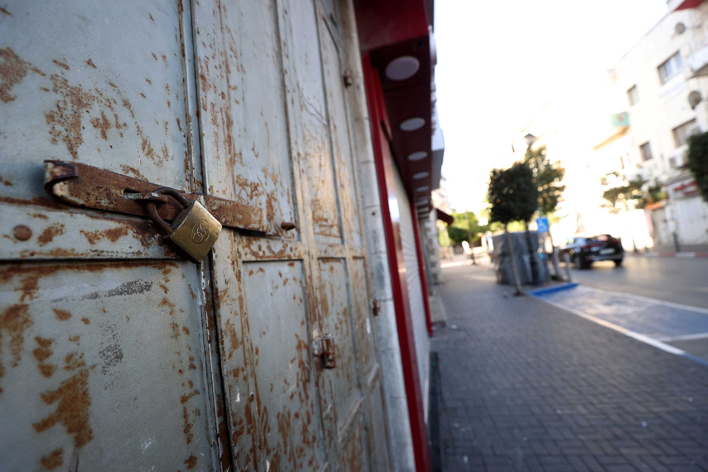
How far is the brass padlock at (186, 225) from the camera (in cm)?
62.6
